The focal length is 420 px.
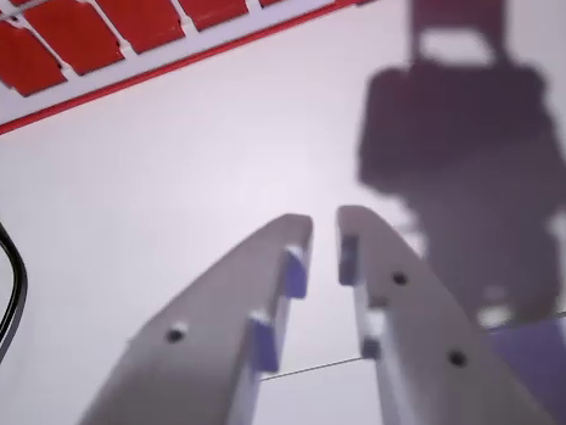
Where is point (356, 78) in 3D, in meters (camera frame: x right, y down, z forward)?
(0.036, -0.065, 0.200)

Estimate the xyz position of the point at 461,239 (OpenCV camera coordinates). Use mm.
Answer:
(89, 13, 212)

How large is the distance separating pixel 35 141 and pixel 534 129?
0.255 metres

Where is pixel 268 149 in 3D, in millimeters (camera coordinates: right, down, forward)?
(-8, -33, 214)

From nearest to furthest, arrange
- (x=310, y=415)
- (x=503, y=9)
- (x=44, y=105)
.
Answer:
(x=503, y=9) < (x=44, y=105) < (x=310, y=415)

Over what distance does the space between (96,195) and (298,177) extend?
11.1cm

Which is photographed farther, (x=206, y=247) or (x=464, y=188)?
(x=206, y=247)

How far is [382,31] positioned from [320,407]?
7.91 inches

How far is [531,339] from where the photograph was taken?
218 millimetres

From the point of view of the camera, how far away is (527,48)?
0.614ft

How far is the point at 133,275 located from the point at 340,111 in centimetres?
14.5

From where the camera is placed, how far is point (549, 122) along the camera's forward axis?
194 mm

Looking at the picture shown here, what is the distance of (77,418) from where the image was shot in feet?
0.874

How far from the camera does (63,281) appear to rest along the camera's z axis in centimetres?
24.7

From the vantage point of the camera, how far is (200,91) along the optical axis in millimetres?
211

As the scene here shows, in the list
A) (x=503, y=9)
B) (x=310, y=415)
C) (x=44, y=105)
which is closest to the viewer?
(x=503, y=9)

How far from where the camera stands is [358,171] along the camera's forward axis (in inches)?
8.29

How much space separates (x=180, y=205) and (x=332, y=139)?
0.290ft

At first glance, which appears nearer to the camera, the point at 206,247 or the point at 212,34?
the point at 212,34

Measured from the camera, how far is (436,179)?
207 mm

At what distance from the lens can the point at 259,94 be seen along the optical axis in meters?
0.207

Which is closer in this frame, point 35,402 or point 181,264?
point 181,264

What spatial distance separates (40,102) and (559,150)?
0.253 meters
